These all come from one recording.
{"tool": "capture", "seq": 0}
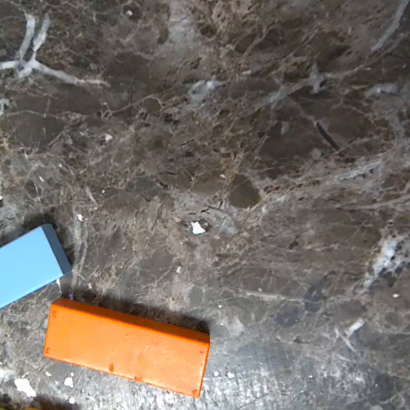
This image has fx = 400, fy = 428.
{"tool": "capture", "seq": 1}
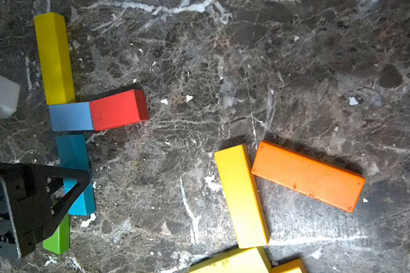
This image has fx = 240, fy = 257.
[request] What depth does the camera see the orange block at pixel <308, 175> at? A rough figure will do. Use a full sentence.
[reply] The camera's distance to the orange block at pixel <308, 175> comes out to 200 mm.
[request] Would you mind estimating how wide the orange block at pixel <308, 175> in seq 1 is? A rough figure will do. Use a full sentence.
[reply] To grasp the orange block at pixel <308, 175> in seq 1, the gripper must open about 29 mm.
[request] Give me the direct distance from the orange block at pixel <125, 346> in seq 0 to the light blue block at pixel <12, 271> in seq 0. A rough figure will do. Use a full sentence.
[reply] The segment joining the orange block at pixel <125, 346> in seq 0 and the light blue block at pixel <12, 271> in seq 0 has a length of 72 mm.
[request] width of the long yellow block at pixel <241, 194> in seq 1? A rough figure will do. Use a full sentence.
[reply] From the image, the width of the long yellow block at pixel <241, 194> in seq 1 is estimated at 32 mm.
